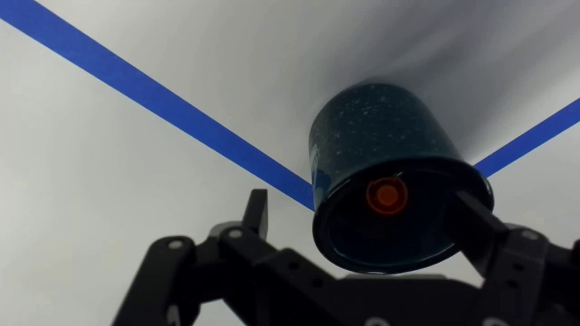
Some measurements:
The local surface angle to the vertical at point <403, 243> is 17°.
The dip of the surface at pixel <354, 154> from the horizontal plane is 85°.
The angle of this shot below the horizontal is 50°.
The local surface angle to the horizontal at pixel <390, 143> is 85°.
